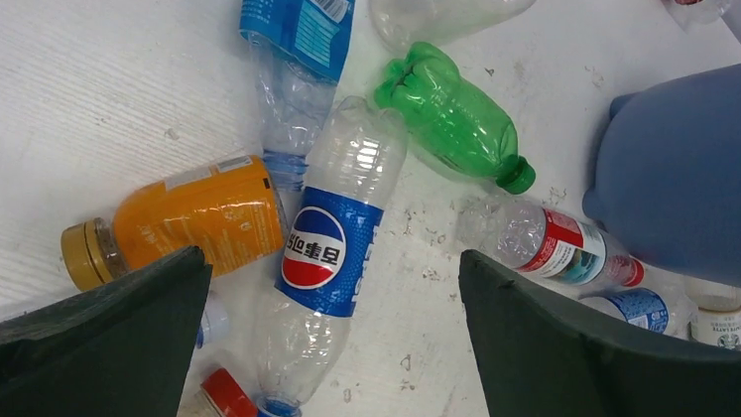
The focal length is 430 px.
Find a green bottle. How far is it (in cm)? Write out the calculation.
Location: (460, 125)
Edges: (432, 153), (486, 96)
Apparent size = √((486 - 432)² + (153 - 96)²) = 79 px
Actual size ≈ 5.7 cm
Depth = focal length × actual size / apparent size = 430 × 5.7 / 79 = 31.0 cm
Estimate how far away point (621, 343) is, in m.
0.069
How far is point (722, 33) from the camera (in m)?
0.575
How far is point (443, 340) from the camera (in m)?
0.389
